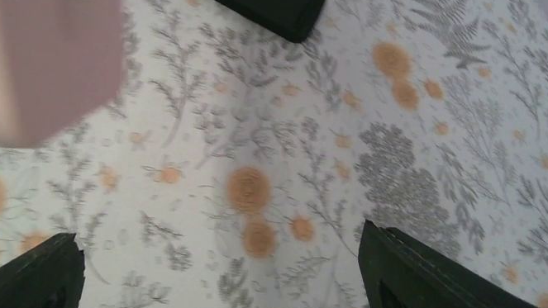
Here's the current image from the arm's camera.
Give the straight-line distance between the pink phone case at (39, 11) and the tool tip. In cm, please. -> roughly 8.4 centimeters
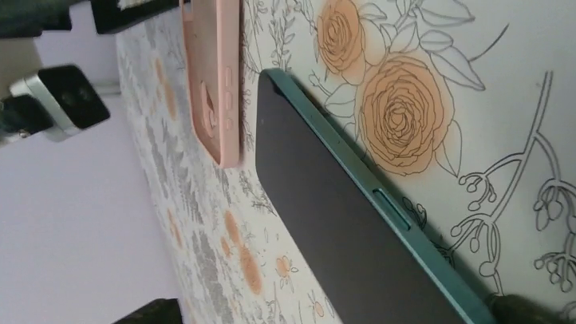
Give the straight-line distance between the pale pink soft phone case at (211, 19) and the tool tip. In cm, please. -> roughly 17.9 centimeters
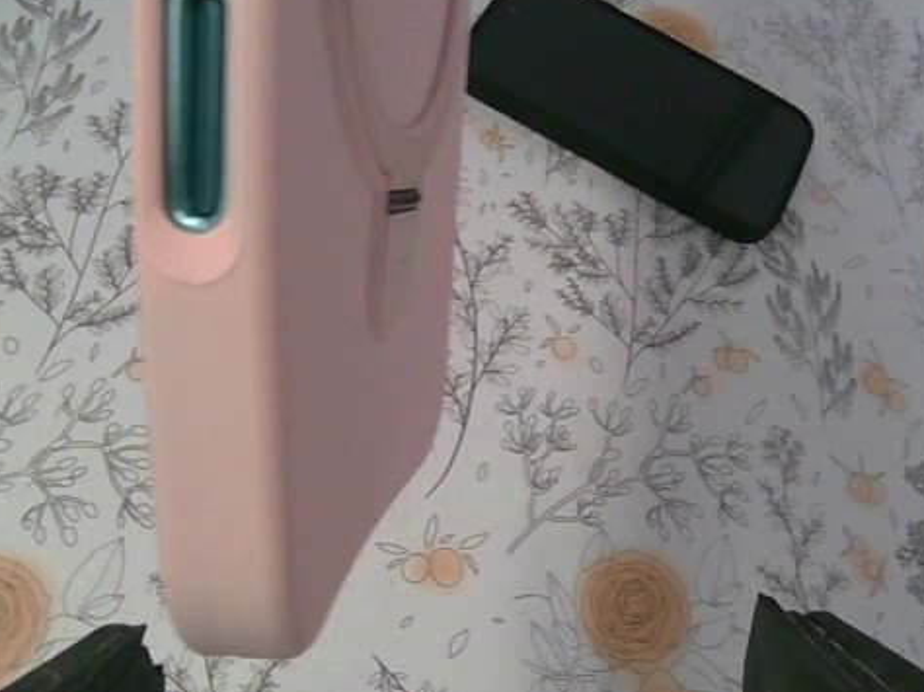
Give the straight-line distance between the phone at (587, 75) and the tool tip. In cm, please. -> roughly 30.8 centimeters
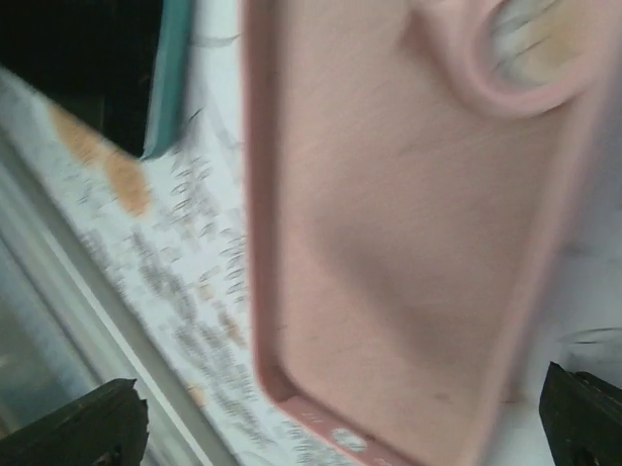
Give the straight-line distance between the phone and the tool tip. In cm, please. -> roughly 13.7 centimeters
